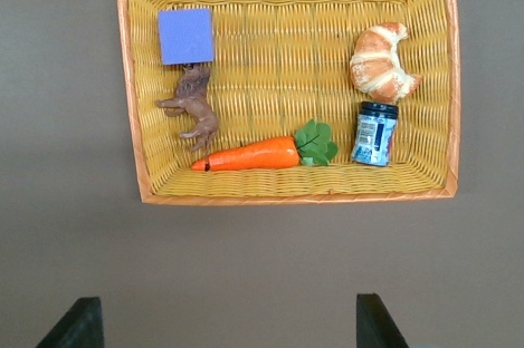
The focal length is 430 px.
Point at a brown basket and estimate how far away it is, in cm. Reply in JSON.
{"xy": [291, 19], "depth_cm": 55.1}
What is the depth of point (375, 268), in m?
0.588
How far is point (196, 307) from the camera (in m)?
0.599
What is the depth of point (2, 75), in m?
0.575
